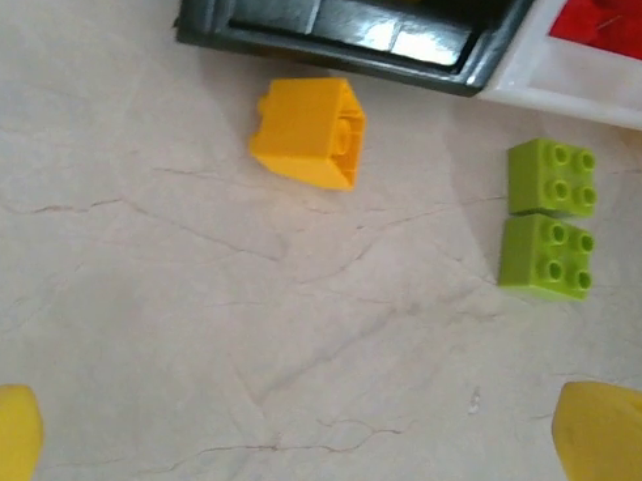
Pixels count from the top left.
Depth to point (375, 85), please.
approximately 22.0 cm

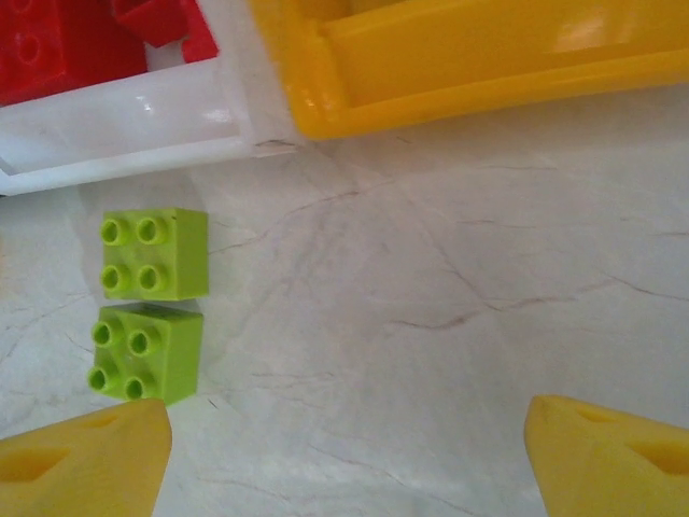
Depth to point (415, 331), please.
approximately 13.8 cm

